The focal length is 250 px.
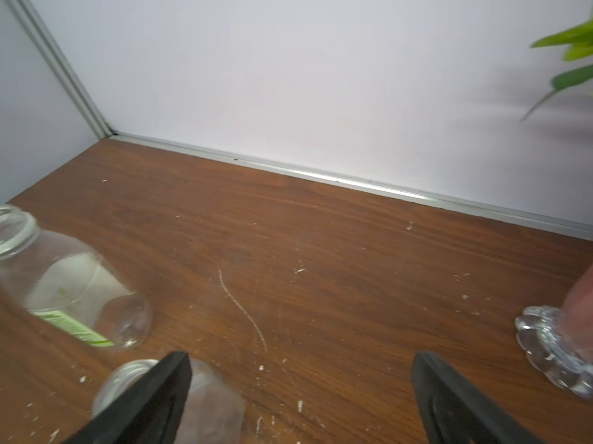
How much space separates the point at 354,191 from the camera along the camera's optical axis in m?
0.496

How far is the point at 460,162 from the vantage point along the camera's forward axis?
15.27 inches

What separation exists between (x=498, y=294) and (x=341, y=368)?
240 mm

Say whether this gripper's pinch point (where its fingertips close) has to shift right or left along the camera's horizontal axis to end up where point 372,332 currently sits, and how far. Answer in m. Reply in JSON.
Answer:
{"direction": "right", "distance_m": 0.098}

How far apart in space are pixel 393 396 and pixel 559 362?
0.588 ft

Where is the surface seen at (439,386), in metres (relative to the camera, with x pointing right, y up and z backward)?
(0.045, -0.048, -0.079)

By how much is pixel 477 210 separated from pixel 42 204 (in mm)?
855

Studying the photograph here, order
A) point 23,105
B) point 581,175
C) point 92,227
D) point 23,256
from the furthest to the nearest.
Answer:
point 23,105 → point 92,227 → point 581,175 → point 23,256

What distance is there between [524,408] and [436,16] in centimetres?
40.9

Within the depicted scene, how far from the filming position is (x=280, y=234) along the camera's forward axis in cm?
43.4

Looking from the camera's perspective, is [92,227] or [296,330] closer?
[296,330]

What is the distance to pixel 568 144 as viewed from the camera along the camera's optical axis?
1.055ft

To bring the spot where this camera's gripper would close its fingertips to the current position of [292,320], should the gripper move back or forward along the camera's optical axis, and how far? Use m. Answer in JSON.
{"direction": "forward", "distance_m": 0.240}

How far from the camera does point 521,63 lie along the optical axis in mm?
289

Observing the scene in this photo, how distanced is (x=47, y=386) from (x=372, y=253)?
45.8 centimetres

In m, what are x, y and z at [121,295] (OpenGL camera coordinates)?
(-0.204, -0.080, -0.284)

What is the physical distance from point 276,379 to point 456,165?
384 millimetres

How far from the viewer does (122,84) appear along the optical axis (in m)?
0.550

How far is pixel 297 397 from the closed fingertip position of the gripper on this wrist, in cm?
22.6

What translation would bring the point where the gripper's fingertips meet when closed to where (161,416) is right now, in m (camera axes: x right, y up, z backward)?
(-0.041, -0.007, 0.017)

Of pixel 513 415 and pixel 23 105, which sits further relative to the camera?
pixel 23 105

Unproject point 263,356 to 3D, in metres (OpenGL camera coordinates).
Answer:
(-0.041, -0.156, -0.306)

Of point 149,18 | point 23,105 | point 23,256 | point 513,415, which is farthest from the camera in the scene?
point 23,105

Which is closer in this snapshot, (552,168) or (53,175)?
(552,168)

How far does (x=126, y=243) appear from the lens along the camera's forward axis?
0.436 meters

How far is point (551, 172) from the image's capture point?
0.349 meters

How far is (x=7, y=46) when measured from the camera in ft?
1.671
